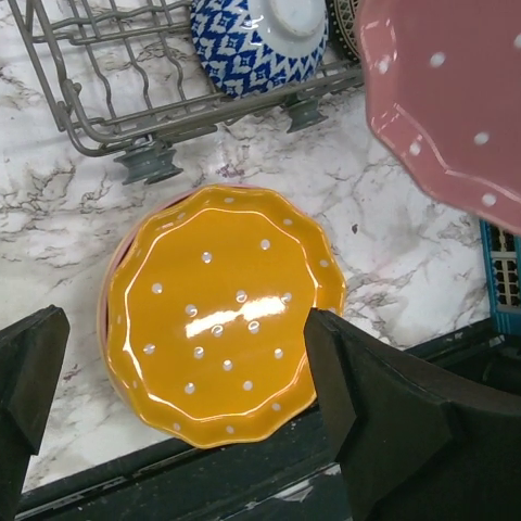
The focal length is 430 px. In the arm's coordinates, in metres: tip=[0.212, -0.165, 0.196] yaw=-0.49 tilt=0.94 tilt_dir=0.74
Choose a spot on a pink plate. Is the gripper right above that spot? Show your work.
Pink plate: at (457, 70)
Going straight down, the gripper lands at: (100, 292)
Gap right in the image ≈ 0.134 m
Gap up in the image ≈ 0.109 m
Image right, in the arm's axes = (cos(yaw), sin(yaw)) = (cos(-0.49), sin(-0.49)) = (0.882, -0.471)
Image up, in the arm's axes = (-sin(yaw), cos(yaw)) = (0.471, 0.882)
Move = gap right × image right + gap up × image up = 0.134 × (0.882, -0.471) + 0.109 × (0.471, 0.882) = (0.170, 0.033) m
New position = tip + move = (0.212, -0.165) + (0.170, 0.033) = (0.382, -0.132) m
Length of the move = √(0.170² + 0.033²) = 0.173 m
Lined up (within 0.02 m)? 0.173 ≥ 0.02, so no
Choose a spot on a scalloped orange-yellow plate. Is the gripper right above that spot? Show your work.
Scalloped orange-yellow plate: at (216, 284)
Going straight down, the gripper lands at: (100, 292)
Gap right in the image ≈ 0.087 m
Gap up in the image ≈ 0.002 m
Image right, in the arm's axes = (cos(yaw), sin(yaw)) = (cos(-0.49), sin(-0.49)) = (0.882, -0.471)
Image up, in the arm's axes = (-sin(yaw), cos(yaw)) = (0.471, 0.882)
Move = gap right × image right + gap up × image up = 0.087 × (0.882, -0.471) + 0.002 × (0.471, 0.882) = (0.078, -0.039) m
New position = tip + move = (0.212, -0.165) + (0.078, -0.039) = (0.290, -0.204) m
Length of the move = √(0.078² + (-0.039)²) = 0.087 m
Lined up (within 0.02 m)? 0.087 ≥ 0.02, so no
